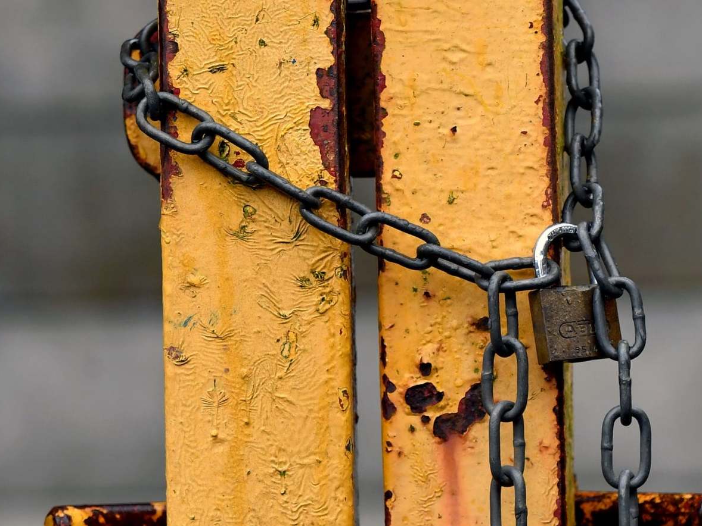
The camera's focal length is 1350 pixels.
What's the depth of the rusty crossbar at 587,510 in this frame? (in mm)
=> 705 millimeters
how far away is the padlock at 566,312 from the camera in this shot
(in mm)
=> 635 millimeters
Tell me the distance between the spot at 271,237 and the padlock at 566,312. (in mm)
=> 149 millimeters
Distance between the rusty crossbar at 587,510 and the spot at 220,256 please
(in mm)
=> 229 millimeters
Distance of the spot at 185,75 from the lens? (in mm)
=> 659 millimeters
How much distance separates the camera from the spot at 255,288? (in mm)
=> 660 millimeters
